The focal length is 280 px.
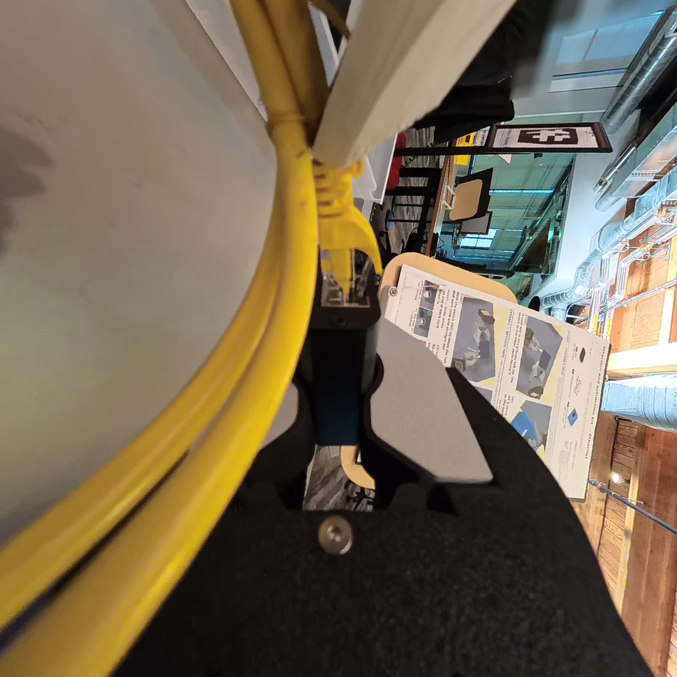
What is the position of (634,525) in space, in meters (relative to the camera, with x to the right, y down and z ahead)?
(3.075, 1.940, 2.951)

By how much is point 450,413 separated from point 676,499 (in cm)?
466.9

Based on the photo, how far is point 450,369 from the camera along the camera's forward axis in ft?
0.306

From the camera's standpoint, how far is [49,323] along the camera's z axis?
0.160 m

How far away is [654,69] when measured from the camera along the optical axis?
3601mm

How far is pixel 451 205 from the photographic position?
8.579 ft

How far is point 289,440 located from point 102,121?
21.9cm

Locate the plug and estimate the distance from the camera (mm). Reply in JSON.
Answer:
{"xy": [340, 234], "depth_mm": 67}

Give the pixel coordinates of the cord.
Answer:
(256, 329)

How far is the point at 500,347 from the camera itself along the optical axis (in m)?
0.437

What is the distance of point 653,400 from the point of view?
2.359m

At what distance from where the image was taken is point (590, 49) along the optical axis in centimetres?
424.3

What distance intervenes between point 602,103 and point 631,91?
0.789m

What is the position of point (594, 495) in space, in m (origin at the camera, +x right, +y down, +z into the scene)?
(3.588, 2.208, 3.984)

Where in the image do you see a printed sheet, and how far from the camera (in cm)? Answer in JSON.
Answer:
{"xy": [513, 366], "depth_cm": 44.0}

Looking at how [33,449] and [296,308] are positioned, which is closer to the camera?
[296,308]

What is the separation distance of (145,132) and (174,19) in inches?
3.14

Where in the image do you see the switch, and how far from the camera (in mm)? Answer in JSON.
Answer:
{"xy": [337, 366], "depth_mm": 75}

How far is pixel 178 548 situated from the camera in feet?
0.130

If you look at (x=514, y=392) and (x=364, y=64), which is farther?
(x=514, y=392)

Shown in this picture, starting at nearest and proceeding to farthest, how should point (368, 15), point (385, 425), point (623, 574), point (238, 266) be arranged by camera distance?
point (368, 15) < point (385, 425) < point (238, 266) < point (623, 574)
